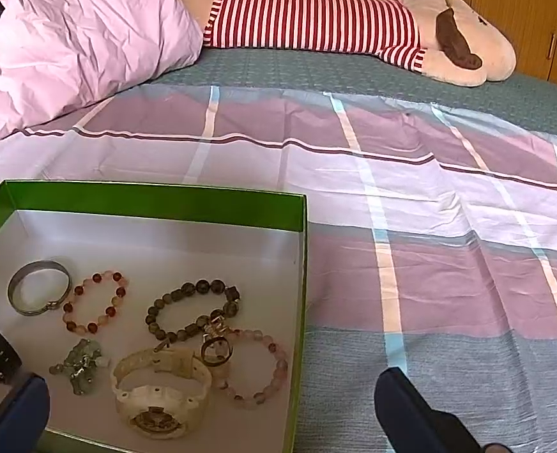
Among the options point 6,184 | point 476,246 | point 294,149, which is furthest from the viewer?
point 294,149

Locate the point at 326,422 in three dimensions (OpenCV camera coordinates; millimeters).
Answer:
(35, 127, 236)

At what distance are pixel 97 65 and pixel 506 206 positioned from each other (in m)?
0.666

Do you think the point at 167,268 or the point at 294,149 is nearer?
the point at 167,268

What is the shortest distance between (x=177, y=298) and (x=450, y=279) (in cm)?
24.8

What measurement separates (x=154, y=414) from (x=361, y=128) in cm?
49.7

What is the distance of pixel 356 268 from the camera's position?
0.350 m

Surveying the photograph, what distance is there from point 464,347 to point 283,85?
568mm

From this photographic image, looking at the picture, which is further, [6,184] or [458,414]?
[6,184]

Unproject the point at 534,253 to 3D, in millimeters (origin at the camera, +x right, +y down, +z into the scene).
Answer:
(299, 23, 385)

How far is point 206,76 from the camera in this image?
73.8cm

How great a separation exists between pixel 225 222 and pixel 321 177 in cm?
17.9

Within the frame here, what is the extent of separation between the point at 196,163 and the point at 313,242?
19.1 cm

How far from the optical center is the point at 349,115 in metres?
0.607

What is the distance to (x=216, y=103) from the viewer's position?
24.48 inches

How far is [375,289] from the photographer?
13.08 inches

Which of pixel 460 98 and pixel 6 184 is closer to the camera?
pixel 6 184

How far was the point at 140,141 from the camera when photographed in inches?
20.24

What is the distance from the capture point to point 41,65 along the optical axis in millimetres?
534

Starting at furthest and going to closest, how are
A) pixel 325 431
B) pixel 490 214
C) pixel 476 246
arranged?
pixel 490 214 > pixel 476 246 > pixel 325 431

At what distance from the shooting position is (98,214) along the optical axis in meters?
0.323

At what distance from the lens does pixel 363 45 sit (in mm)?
910

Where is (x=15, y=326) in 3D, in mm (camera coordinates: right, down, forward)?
(-217, 81, 266)
